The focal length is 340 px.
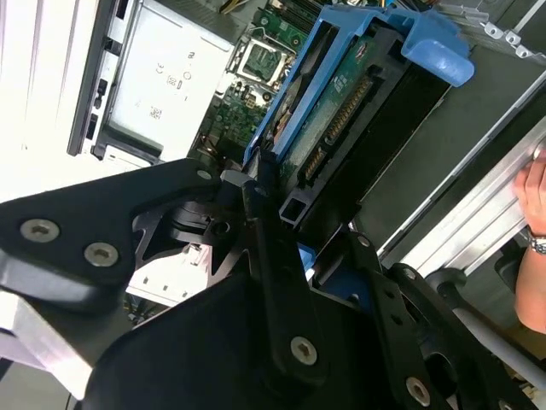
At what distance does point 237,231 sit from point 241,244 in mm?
15

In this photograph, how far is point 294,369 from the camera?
0.197 ft

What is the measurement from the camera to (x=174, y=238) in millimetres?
105

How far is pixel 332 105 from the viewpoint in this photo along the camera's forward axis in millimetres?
122

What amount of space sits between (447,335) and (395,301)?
2.1cm

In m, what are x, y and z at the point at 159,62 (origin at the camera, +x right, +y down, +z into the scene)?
(-0.093, -0.117, 0.280)

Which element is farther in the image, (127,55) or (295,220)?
(127,55)

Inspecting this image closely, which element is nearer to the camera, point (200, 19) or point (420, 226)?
point (200, 19)

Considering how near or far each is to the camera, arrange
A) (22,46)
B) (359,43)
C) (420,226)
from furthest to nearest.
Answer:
(22,46), (420,226), (359,43)

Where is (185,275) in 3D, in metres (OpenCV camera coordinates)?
(-0.163, 0.137, 0.644)

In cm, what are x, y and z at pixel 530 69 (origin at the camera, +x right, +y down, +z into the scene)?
(22.7, -11.7, 29.4)

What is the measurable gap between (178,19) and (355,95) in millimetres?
212

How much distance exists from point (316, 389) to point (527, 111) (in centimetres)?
33.0

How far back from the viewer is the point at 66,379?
0.06m

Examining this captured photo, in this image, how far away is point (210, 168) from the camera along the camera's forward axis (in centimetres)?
11.4

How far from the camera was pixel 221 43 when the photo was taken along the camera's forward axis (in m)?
0.27

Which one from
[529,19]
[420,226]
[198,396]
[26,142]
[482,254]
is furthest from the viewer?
[482,254]

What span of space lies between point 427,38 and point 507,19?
39.8 centimetres

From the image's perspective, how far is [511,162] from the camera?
50.5 cm

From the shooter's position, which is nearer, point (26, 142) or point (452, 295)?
point (26, 142)

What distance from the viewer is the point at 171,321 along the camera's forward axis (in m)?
0.07

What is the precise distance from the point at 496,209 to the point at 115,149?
570 millimetres

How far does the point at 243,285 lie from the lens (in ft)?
0.27
